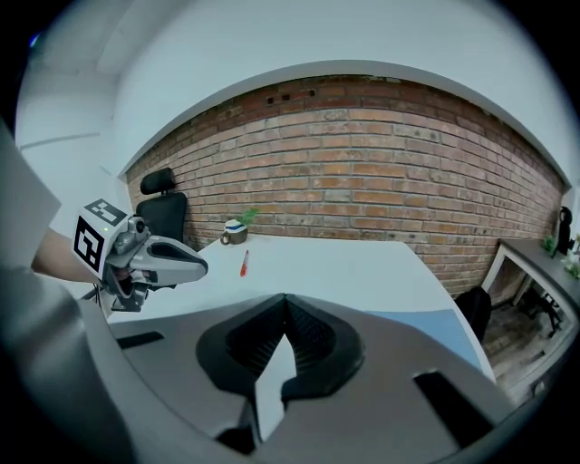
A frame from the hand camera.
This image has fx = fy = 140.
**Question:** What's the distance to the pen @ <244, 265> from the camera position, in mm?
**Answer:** approximately 403 mm

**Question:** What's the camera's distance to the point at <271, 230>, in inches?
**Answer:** approximately 29 in

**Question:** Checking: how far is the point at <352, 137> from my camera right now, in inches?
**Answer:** approximately 19 in

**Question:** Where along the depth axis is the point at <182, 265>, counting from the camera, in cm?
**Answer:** approximately 15 cm

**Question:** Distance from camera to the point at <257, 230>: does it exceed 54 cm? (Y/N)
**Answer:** Y

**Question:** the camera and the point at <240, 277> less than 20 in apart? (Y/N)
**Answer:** Y

